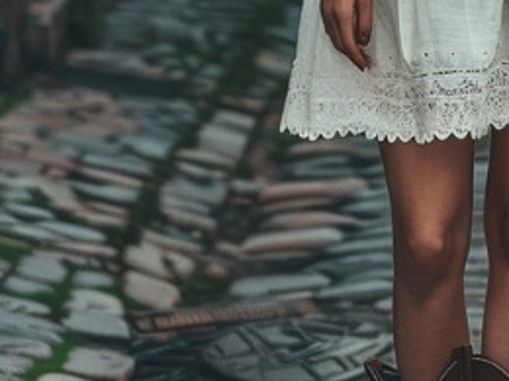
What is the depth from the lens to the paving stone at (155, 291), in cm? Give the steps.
Edges: (123, 284), (178, 301)
True span across the view ≈ 14.5 cm
Span in pixels = sqrt((178 - 123)^2 + (301 - 284)^2) = 58 px
Focal length ≈ 2250 px
Distance = focal length * true span / span in pixels = 2250 * 14.5 / 58 = 562.5 cm
